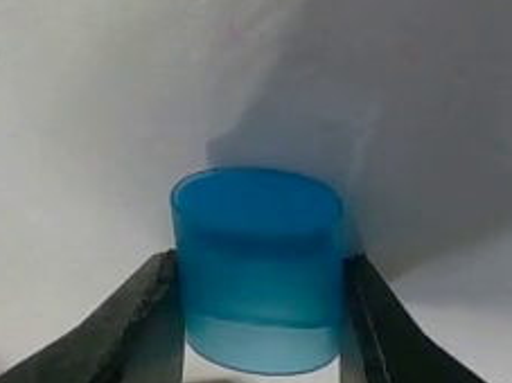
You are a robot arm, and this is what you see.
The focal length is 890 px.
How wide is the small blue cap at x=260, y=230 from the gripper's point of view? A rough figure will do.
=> approx. 1 inch
